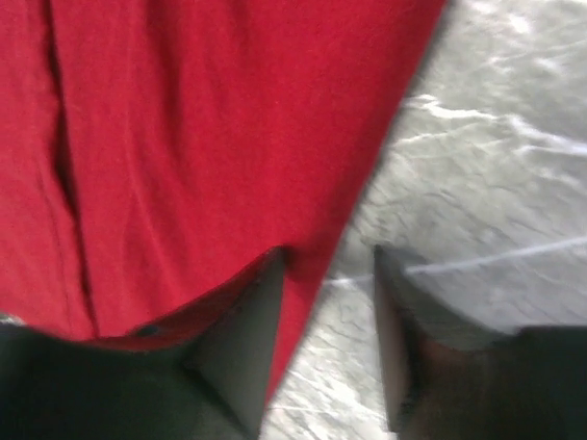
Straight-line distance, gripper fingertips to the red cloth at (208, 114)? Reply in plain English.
6.8 centimeters, roughly.
